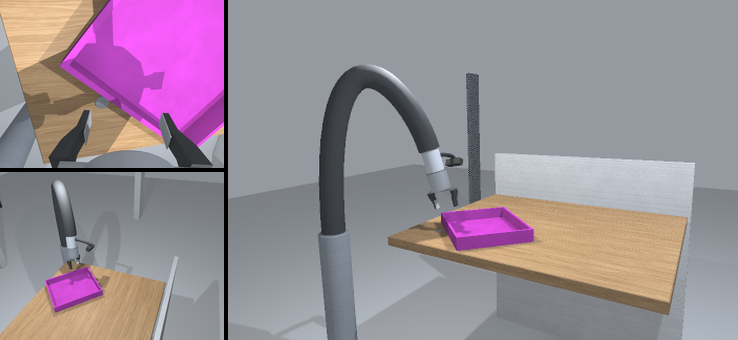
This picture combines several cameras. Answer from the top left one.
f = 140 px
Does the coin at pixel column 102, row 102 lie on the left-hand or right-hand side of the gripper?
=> Left
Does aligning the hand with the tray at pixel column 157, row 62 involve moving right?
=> Yes
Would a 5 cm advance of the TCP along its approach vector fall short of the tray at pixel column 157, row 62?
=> Yes
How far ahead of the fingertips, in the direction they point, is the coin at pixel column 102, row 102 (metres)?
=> 0.066 m
